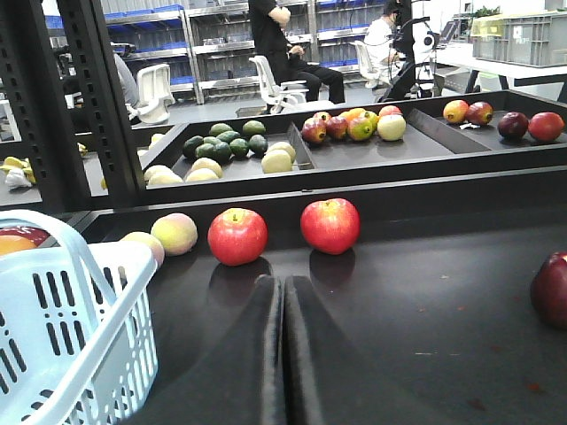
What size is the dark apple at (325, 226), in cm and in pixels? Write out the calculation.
True size: about 9.6 cm
Edge pixels: (300, 226), (360, 226)
Size in the image = 360 - 300 = 60 px
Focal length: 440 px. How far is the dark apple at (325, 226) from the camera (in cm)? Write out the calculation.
Depth = focal length * true size / size in the image = 440 * 9.6 / 60 = 70.4 cm
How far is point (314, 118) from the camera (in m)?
1.414
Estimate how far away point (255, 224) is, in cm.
70.2
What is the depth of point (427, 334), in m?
0.515
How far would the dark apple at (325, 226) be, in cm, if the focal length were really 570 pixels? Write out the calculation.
Depth = focal length * true size / size in the image = 570 * 9.6 / 60 = 91.2 cm
